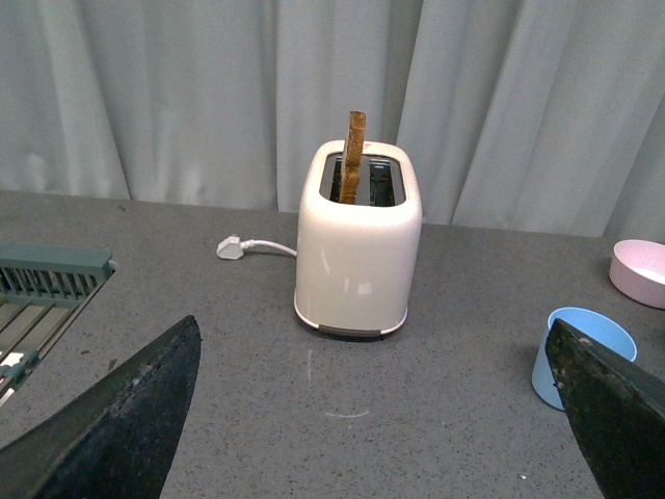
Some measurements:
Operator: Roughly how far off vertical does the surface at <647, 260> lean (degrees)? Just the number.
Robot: 39
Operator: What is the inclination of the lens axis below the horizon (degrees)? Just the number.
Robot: 33
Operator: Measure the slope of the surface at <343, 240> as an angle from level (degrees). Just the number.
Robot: 84
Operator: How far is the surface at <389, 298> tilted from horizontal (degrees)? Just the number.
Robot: 88
